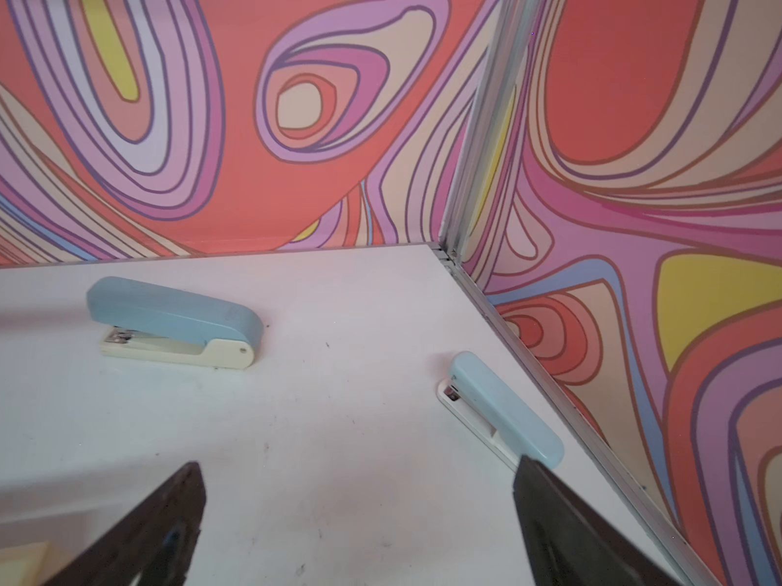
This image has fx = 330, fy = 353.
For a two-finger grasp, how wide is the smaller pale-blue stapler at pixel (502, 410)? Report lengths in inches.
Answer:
approximately 1.9 in
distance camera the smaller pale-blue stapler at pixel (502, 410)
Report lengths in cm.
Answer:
approximately 26.6 cm
